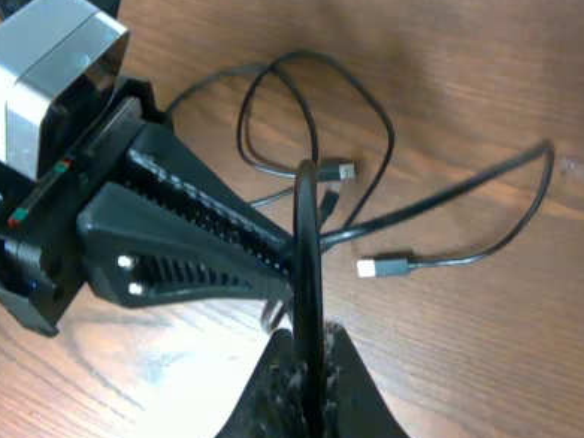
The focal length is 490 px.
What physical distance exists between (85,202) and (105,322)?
300 millimetres

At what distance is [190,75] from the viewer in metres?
0.446

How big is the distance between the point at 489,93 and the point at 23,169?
348mm

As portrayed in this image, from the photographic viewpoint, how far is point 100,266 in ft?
0.603

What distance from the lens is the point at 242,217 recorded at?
0.187 meters

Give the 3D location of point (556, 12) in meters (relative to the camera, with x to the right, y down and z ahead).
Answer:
(0.215, -0.168, 0.381)

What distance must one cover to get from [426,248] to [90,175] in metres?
0.278

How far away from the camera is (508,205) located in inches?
14.78

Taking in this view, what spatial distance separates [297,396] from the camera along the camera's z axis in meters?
0.067

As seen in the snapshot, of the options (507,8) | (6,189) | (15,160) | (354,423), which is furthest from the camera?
(507,8)

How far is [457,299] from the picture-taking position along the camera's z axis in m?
0.377

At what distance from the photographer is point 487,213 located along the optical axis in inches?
14.89

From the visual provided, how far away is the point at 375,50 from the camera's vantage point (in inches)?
16.16

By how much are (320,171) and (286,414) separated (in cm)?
34.8

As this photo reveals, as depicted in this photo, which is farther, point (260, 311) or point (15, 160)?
point (260, 311)

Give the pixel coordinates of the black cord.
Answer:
(303,232)

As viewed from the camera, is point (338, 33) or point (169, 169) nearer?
point (169, 169)

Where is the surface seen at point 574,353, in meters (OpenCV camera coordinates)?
(0.208, 0.099, 0.355)
